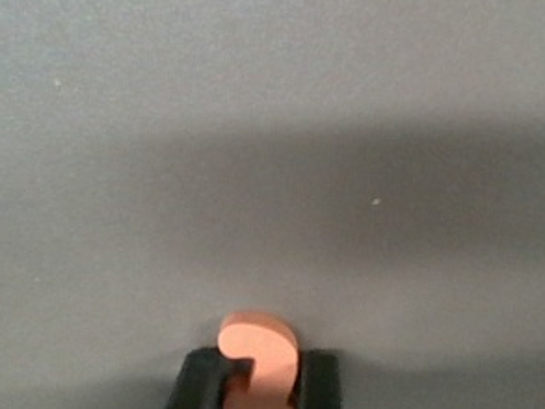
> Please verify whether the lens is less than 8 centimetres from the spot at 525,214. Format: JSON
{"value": false}
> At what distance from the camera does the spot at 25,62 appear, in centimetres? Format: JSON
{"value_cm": 15.3}
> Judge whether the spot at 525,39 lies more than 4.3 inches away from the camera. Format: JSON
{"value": true}
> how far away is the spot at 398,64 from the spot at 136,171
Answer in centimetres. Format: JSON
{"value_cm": 6.0}
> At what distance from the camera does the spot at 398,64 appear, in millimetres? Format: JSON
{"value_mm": 149}
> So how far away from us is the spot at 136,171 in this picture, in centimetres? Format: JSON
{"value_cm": 15.6}
